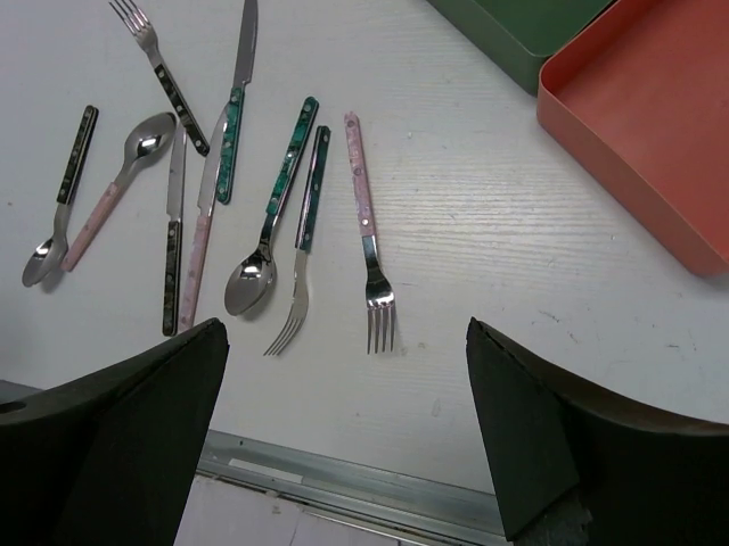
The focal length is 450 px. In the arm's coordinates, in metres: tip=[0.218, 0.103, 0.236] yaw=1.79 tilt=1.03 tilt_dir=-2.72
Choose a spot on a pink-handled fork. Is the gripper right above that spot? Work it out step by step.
Pink-handled fork: pixel (365, 216)
Where the gripper would land: (445, 330)
Error right in the image ≈ -0.068 m
Error up in the image ≈ 0.097 m
Image right, in the arm's axes = (cos(yaw), sin(yaw)) = (cos(1.79), sin(1.79)) = (-0.217, 0.976)
Image up, in the arm's axes = (-sin(yaw), cos(yaw)) = (-0.976, -0.217)
Move = error right × image right + error up × image up = -0.068 × (-0.217, 0.976) + 0.097 × (-0.976, -0.217) = (-0.080, -0.087) m
Target = tip + move = (0.218, 0.103) + (-0.080, -0.087) = (0.138, 0.016) m
Distance to move = √((-0.080)² + (-0.087)²) = 0.118 m
Lined up (within 0.02 m)? 0.118 ≥ 0.02, so no
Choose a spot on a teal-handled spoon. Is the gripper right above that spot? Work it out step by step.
Teal-handled spoon: pixel (271, 211)
Where the gripper would land: (445, 330)
Error right in the image ≈ -0.155 m
Error up in the image ≈ 0.106 m
Image right, in the arm's axes = (cos(yaw), sin(yaw)) = (cos(1.79), sin(1.79)) = (-0.217, 0.976)
Image up, in the arm's axes = (-sin(yaw), cos(yaw)) = (-0.976, -0.217)
Move = error right × image right + error up × image up = -0.155 × (-0.217, 0.976) + 0.106 × (-0.976, -0.217) = (-0.070, -0.174) m
Target = tip + move = (0.218, 0.103) + (-0.070, -0.174) = (0.148, -0.071) m
Distance to move = √((-0.070)² + (-0.174)²) = 0.188 m
Lined up (within 0.02 m)? 0.188 ≥ 0.02, so no
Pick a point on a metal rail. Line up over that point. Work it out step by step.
Metal rail: pixel (342, 478)
Where the gripper would land: (445, 330)
Error right in the image ≈ -0.089 m
Error up in the image ≈ -0.128 m
Image right, in the arm's axes = (cos(yaw), sin(yaw)) = (cos(1.79), sin(1.79)) = (-0.217, 0.976)
Image up, in the arm's axes = (-sin(yaw), cos(yaw)) = (-0.976, -0.217)
Move = error right × image right + error up × image up = -0.089 × (-0.217, 0.976) + (-0.128) × (-0.976, -0.217) = (0.144, -0.059) m
Target = tip + move = (0.218, 0.103) + (0.144, -0.059) = (0.362, 0.044) m
Distance to move = √(0.144² + (-0.059)²) = 0.156 m
Lined up to begin with (within 0.02 m)? 0.156 ≥ 0.02, so no
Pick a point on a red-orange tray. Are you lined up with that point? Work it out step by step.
Red-orange tray: pixel (649, 114)
Where the gripper would land: (445, 330)
Error right in the image ≈ 0.154 m
Error up in the image ≈ 0.160 m
Image right, in the arm's axes = (cos(yaw), sin(yaw)) = (cos(1.79), sin(1.79)) = (-0.217, 0.976)
Image up, in the arm's axes = (-sin(yaw), cos(yaw)) = (-0.976, -0.217)
Move = error right × image right + error up × image up = 0.154 × (-0.217, 0.976) + 0.160 × (-0.976, -0.217) = (-0.190, 0.116) m
Target = tip + move = (0.218, 0.103) + (-0.190, 0.116) = (0.028, 0.219) m
Distance to move = √((-0.190)² + 0.116²) = 0.223 m
Lined up (within 0.02 m)? 0.223 ≥ 0.02, so no
